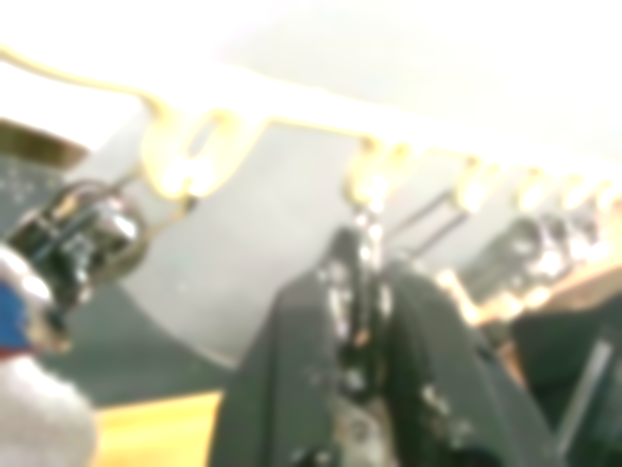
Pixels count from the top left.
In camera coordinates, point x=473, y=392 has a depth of 64 millimetres.
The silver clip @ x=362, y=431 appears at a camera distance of 99 millimetres.
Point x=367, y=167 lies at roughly 97 millimetres from the camera.
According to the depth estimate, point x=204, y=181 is 87 millimetres from the camera.
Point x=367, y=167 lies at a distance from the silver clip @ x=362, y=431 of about 51 millimetres.
